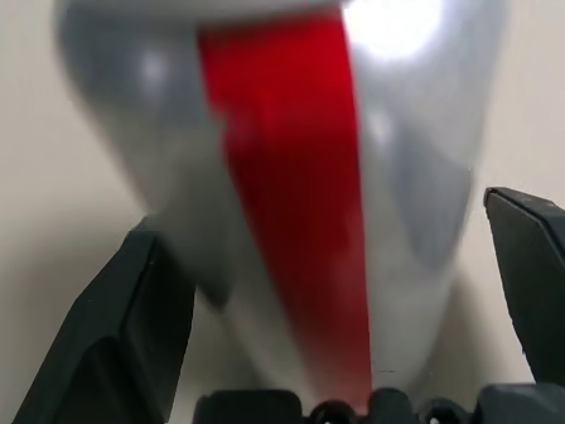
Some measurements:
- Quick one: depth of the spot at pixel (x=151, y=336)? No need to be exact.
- approximately 90 mm
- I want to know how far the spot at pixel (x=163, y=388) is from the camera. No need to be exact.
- approximately 91 mm
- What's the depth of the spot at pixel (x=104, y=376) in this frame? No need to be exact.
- approximately 81 mm
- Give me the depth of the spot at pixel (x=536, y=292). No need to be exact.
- approximately 94 mm
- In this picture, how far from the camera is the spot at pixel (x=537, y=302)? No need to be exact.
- approximately 94 mm
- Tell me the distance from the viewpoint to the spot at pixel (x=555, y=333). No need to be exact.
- approximately 87 mm
